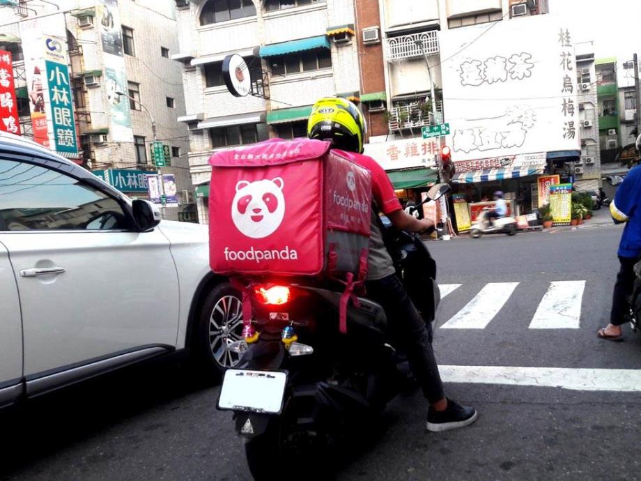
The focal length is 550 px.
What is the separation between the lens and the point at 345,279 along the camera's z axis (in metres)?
2.50

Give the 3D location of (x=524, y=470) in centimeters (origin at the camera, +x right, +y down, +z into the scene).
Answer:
(94, 106, 254)

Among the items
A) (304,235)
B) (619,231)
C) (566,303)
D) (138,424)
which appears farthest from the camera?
(619,231)

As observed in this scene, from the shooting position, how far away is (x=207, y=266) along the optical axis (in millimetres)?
3959

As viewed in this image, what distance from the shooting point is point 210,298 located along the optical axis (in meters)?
4.01

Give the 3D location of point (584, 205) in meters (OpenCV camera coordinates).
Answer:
(11.13, -1.48, 23.23)

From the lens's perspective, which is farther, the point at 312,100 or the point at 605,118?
the point at 605,118

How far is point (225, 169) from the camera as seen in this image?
2430mm

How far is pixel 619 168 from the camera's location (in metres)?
48.2

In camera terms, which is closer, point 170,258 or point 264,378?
point 264,378

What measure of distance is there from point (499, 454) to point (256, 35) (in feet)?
85.4

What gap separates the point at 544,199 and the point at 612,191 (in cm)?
1696

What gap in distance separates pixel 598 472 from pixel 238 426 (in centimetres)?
161

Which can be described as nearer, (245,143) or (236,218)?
(236,218)

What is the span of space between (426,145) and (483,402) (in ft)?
68.2

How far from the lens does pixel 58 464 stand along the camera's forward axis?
9.83 ft

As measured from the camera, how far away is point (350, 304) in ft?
8.55

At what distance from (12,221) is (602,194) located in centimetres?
3726

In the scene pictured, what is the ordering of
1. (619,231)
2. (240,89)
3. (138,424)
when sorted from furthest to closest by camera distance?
(240,89) > (619,231) > (138,424)

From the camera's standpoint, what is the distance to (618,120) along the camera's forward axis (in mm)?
49801

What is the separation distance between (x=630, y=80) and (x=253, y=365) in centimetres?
5926

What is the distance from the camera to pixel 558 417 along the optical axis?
309 centimetres

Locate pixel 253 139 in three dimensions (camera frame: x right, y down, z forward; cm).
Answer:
(-324, -490, 2691)
